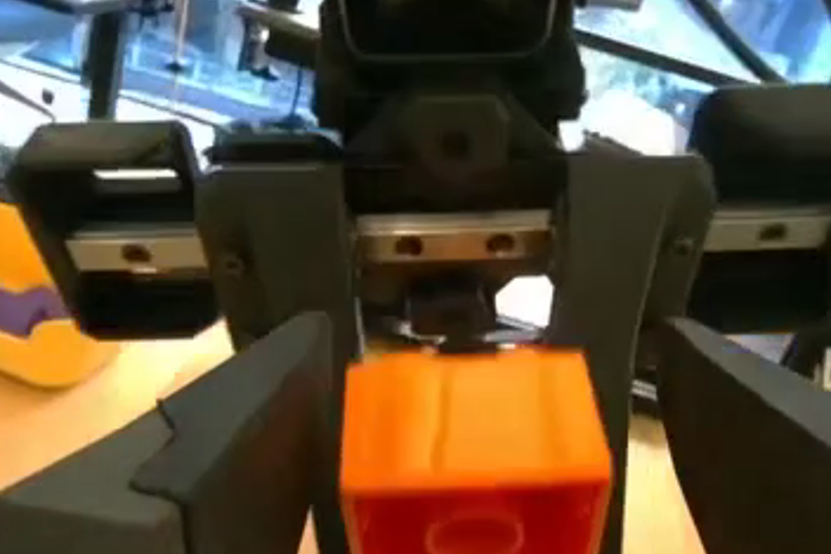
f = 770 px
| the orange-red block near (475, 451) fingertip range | 2.4 centimeters |
